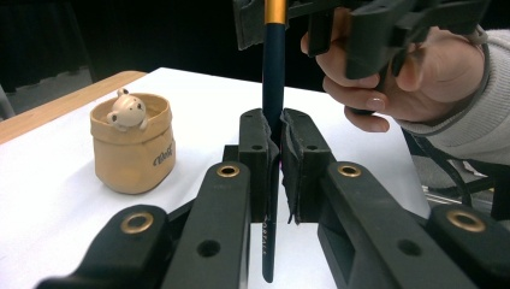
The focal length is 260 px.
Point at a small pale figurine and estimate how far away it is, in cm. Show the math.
Location: (126, 117)
Endpoints: (122, 130), (136, 98)
Span in the image = √((136 − 122)² + (130 − 98)²) = 35 px
True span ≈ 3.0 cm
Depth = focal length × true span / span in the image = 260 × 3.0 / 35 = 22.3 cm
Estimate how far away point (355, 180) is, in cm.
6.9
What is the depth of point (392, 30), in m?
0.106
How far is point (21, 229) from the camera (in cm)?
22.6
